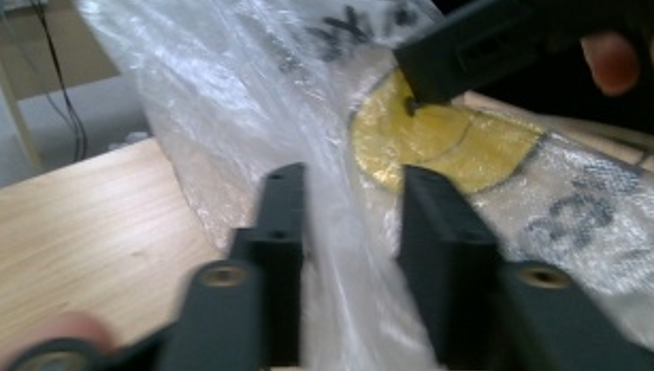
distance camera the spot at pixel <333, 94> About 143mm from the camera.
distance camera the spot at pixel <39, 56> About 1358mm from the camera.
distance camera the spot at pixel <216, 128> About 152mm from the camera.
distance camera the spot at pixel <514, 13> About 130mm from the camera.
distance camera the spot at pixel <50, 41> About 1343mm from the camera.
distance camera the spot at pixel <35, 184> About 431mm from the camera.
